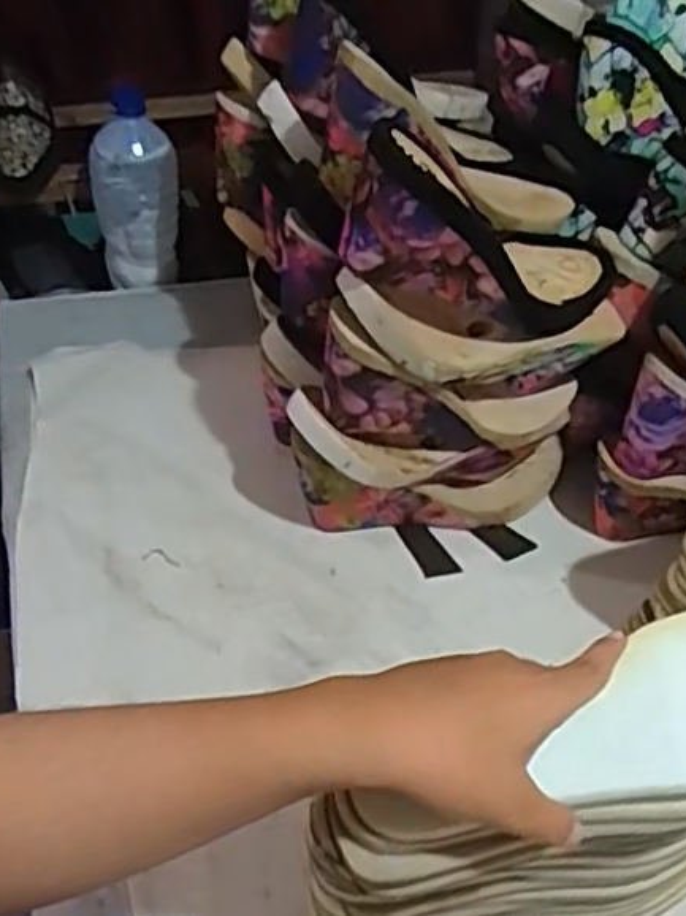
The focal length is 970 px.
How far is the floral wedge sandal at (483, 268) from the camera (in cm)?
66.3
